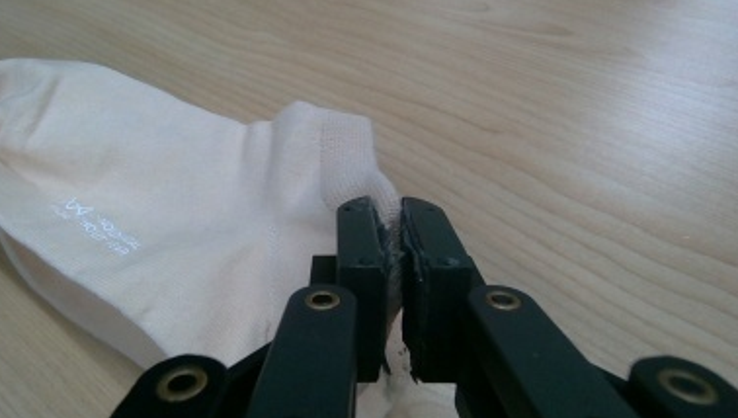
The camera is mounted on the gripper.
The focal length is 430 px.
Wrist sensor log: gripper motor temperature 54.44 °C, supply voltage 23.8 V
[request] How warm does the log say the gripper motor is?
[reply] 54.44 °C
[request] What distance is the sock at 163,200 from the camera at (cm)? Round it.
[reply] 13 centimetres
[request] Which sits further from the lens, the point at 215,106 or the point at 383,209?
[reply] the point at 215,106
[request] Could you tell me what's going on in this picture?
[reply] A black two-fingered gripper is closed on the edge of a pale, cream-pink sock lying on a light wood-grain surface.
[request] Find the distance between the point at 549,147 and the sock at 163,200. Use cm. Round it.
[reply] 17 centimetres
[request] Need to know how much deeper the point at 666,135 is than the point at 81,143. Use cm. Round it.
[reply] 7 centimetres
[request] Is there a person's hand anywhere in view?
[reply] No
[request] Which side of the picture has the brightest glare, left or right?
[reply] The right, near the top
